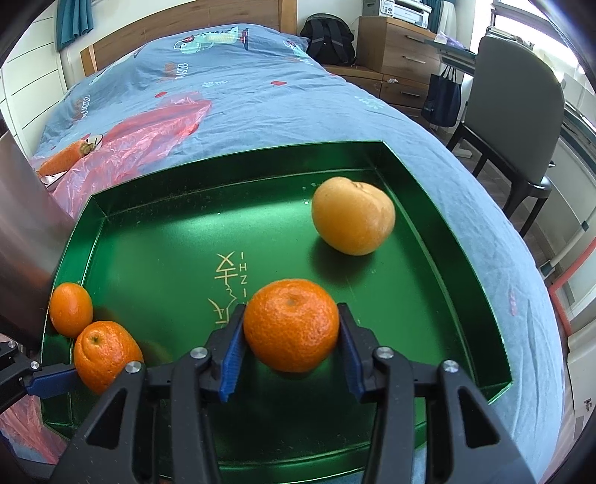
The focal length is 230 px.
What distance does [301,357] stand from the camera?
89mm

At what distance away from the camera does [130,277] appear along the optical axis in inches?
5.70

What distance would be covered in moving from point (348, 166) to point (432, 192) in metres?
0.09

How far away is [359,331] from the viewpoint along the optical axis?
0.304 feet

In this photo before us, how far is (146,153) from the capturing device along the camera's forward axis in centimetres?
21.6

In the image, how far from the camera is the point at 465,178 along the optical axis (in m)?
0.20

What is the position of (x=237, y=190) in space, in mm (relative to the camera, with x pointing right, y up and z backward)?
(-48, 53, -194)

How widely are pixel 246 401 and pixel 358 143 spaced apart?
0.700ft

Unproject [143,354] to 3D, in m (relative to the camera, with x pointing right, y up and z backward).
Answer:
(-0.094, -0.067, -0.112)

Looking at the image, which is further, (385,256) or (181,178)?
(181,178)

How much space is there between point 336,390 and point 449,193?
20.0 centimetres

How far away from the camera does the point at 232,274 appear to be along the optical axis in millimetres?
146

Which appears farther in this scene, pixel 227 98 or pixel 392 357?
pixel 227 98

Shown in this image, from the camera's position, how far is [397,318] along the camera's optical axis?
126mm

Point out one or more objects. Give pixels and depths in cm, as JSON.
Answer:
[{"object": "mandarin", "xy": [292, 325], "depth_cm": 9.1}]

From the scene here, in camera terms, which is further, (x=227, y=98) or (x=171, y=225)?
(x=227, y=98)

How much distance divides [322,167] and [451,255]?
135 mm

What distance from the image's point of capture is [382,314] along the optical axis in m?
0.13
